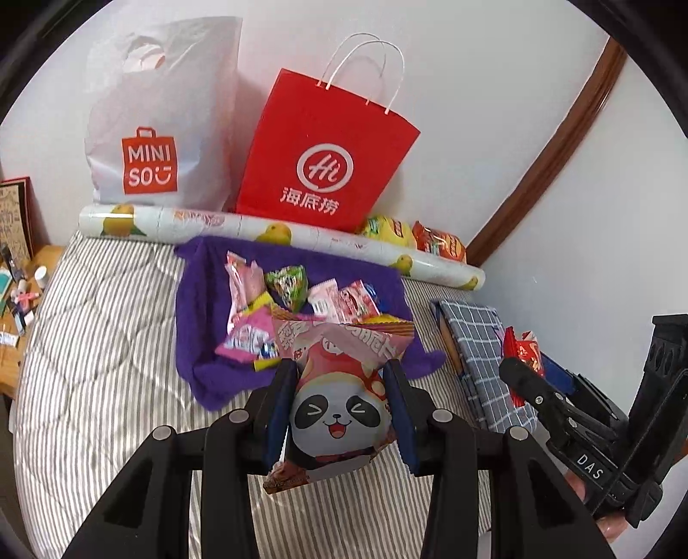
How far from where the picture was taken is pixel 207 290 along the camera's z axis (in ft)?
1.01

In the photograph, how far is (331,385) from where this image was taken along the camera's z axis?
0.10 metres

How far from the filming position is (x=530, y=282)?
0.61 meters

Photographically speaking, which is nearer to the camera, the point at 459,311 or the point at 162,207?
the point at 162,207

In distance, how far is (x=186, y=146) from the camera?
253mm

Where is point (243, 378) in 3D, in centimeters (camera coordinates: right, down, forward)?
(-10.0, 8.2, 25.2)

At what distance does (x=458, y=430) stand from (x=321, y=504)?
0.824 ft

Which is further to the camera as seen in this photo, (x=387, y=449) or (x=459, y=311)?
(x=459, y=311)

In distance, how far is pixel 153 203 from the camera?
0.965 ft

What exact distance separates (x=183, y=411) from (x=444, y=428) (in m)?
0.27

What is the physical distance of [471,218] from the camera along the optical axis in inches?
26.96

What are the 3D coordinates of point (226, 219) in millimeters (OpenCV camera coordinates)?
(-162, -113, 343)

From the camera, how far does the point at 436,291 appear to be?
59.1 centimetres

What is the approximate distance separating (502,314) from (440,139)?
0.53 m

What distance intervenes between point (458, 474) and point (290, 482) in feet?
0.25

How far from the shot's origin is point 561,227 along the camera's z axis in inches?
20.17

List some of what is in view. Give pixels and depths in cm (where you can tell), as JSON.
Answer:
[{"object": "pink panda-print snack pouch", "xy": [339, 400], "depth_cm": 9.6}, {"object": "striped quilted bed", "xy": [99, 366]}]

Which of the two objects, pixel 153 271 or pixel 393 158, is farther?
pixel 393 158
